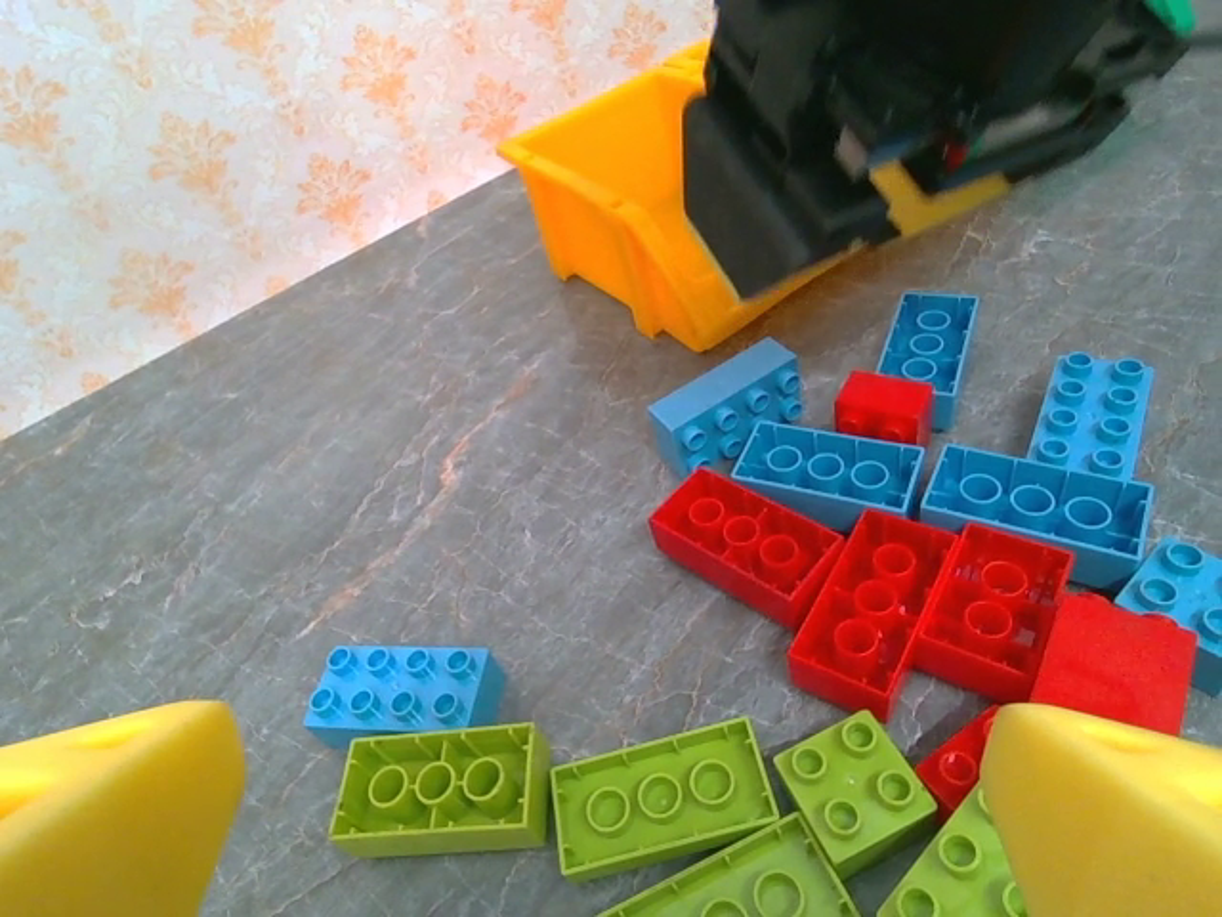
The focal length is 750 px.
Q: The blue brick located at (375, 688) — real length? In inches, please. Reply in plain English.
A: Around 2.6 inches, longest side.
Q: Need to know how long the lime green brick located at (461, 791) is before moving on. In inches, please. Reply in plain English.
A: I make the lime green brick located at (461, 791) about 2.6 inches.
